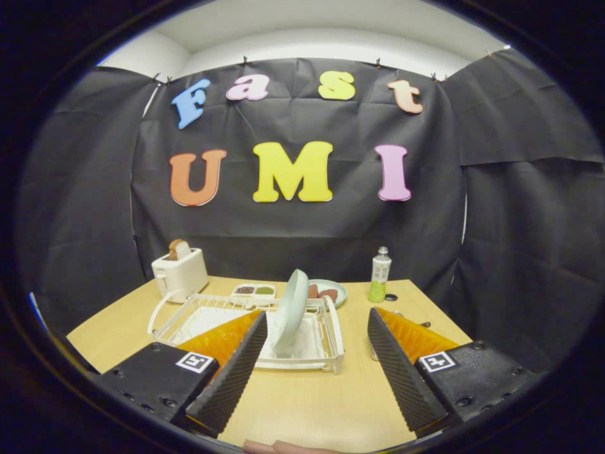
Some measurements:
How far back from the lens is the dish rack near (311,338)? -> about 42.3 cm
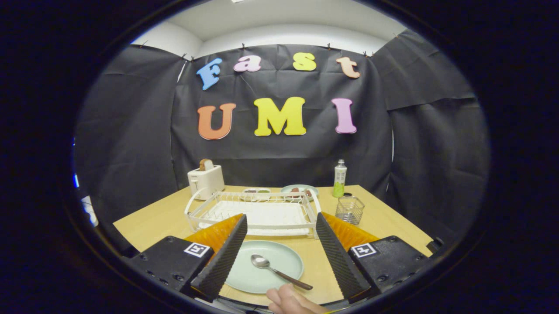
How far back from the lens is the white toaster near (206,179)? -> about 58.6 cm
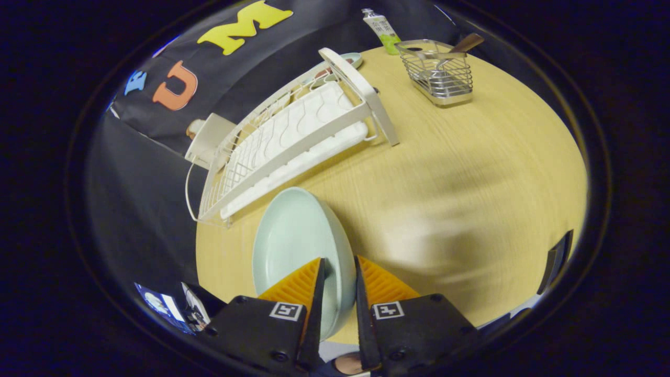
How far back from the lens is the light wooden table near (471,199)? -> about 12.9 cm
